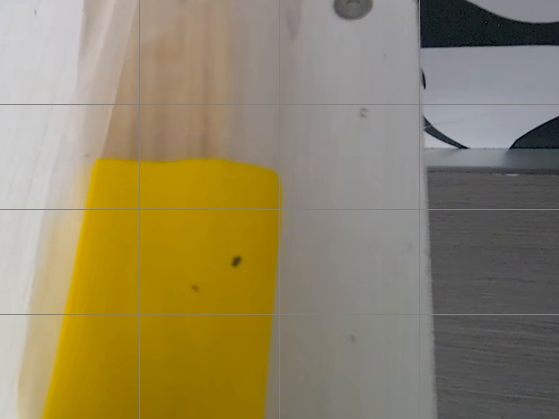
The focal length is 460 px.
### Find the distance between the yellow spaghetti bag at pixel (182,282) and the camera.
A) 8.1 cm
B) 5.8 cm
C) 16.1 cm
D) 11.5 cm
A)

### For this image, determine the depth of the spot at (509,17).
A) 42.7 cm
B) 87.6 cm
A)

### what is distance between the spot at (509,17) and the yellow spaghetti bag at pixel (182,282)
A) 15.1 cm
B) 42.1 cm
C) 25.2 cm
B)

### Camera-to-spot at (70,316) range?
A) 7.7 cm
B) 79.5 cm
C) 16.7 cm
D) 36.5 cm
A)

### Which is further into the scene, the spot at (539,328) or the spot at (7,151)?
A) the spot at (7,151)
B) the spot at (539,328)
B)

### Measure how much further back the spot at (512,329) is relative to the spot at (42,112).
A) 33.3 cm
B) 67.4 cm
A)

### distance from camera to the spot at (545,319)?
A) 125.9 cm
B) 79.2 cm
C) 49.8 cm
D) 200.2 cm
C)

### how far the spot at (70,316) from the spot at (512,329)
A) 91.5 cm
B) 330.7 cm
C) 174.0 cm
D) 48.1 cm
D)

